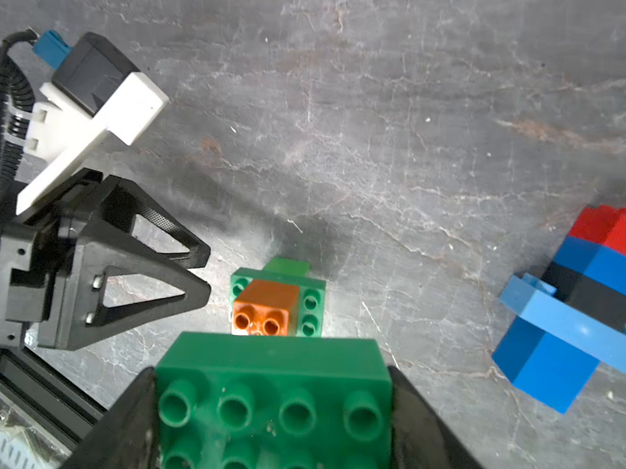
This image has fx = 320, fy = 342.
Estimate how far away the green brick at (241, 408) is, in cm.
8.3
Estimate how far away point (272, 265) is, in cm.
25.0
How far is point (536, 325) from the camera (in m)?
0.20
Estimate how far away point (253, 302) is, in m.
0.17
